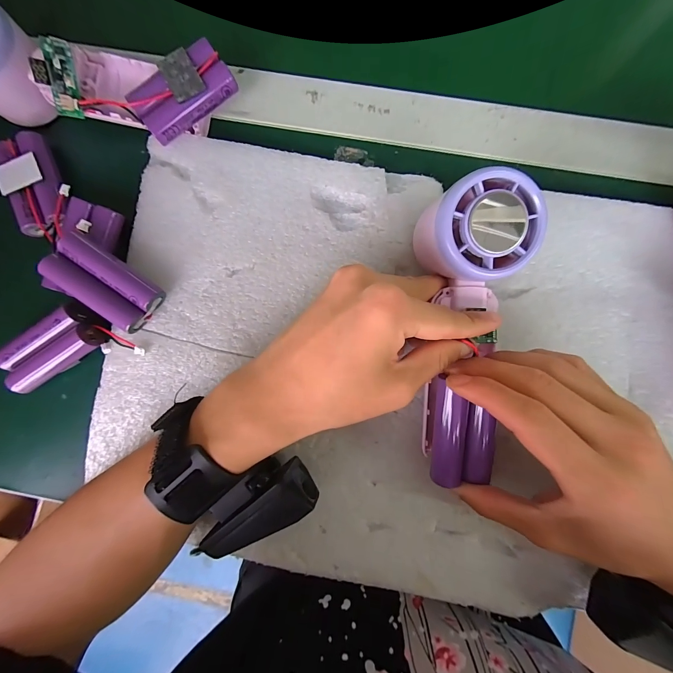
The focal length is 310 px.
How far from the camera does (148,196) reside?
223 millimetres

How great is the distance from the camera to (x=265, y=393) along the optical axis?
0.153 metres

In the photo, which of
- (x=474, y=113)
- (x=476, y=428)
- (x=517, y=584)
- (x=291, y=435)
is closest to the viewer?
(x=291, y=435)

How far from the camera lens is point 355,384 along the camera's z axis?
145mm

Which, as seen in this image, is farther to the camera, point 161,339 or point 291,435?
point 161,339

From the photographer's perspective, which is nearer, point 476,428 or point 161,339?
point 476,428

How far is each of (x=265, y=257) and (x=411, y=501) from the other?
195 mm

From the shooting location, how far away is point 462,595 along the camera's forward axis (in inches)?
7.98

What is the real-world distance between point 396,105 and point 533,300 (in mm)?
172

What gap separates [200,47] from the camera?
0.662 feet

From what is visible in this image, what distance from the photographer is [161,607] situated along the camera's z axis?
0.902 m

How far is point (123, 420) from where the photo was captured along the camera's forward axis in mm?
215

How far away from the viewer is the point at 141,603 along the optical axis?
2.880 feet

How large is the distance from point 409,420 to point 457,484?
47mm

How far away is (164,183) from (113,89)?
8.2 cm

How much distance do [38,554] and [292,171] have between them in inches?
10.92

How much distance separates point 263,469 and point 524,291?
0.208 metres

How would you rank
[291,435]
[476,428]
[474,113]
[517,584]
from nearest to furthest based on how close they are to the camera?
1. [291,435]
2. [476,428]
3. [517,584]
4. [474,113]

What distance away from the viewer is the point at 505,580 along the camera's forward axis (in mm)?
202

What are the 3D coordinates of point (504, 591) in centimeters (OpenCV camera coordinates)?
(11.0, 16.7, 20.3)

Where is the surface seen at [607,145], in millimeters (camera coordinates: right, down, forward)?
(194, -137, 221)

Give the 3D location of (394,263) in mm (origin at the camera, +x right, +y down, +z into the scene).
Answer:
(40, -51, 215)
